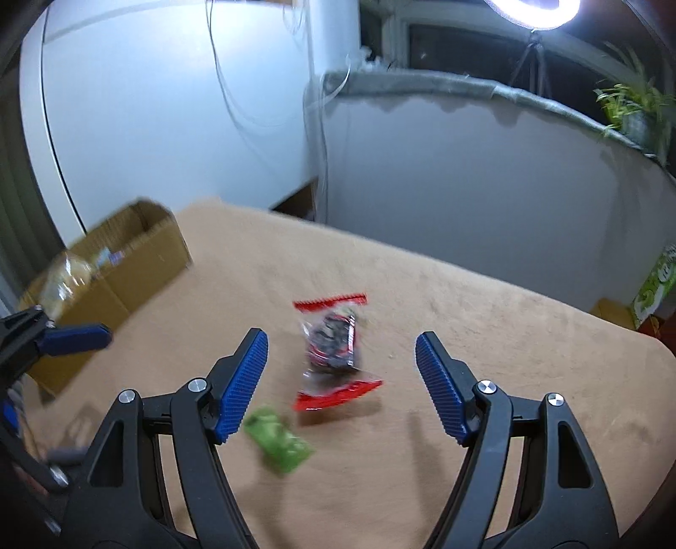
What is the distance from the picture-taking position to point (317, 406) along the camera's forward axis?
138mm

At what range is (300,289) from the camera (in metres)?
0.235

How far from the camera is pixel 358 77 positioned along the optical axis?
0.515m

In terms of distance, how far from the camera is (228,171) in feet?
1.567

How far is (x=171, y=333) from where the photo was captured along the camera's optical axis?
19.8 cm

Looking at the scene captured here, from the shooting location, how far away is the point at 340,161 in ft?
2.288

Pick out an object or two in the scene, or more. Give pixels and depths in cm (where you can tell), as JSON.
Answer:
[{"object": "green-printed bag", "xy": [657, 287]}, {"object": "white wall panel", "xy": [168, 105], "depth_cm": 30.0}, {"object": "tan tabletop", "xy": [485, 320], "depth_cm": 19.6}, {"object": "plant", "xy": [634, 105]}, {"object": "small green packet", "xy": [278, 439], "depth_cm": 13.3}]

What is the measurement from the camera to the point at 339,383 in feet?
0.482

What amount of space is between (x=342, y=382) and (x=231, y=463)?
0.306 ft

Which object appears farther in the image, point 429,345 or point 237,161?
point 237,161

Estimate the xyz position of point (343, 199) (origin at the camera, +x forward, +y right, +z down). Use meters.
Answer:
(0.774, 0.013, -0.205)

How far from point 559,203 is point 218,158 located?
2.498 feet

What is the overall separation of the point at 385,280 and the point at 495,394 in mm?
176

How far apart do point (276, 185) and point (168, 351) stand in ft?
1.727

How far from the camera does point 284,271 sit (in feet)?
0.833

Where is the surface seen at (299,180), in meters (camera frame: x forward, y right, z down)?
(0.702, -0.113, -0.246)

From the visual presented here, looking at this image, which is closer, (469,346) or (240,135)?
(469,346)

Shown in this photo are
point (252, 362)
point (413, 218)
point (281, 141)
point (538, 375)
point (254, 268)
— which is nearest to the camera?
point (252, 362)
